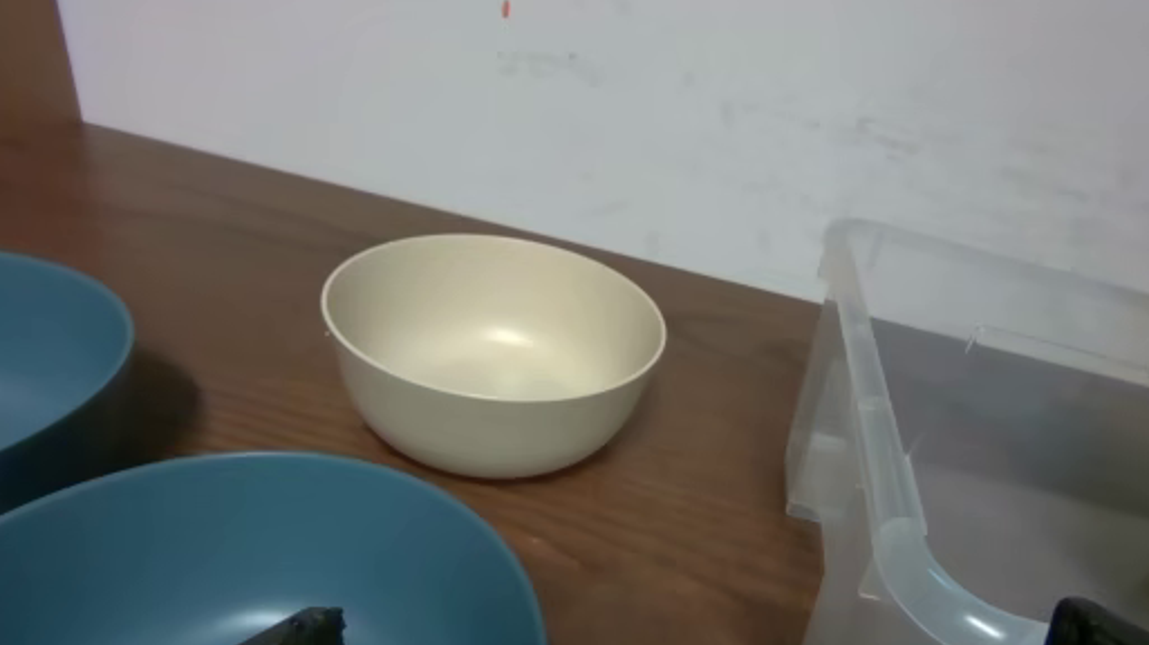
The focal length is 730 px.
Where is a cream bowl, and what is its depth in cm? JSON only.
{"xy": [500, 337], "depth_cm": 43.9}
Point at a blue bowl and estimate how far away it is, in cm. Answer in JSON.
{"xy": [135, 572], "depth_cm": 24.1}
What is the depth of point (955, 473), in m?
0.436
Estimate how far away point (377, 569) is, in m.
0.267
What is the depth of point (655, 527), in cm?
35.1
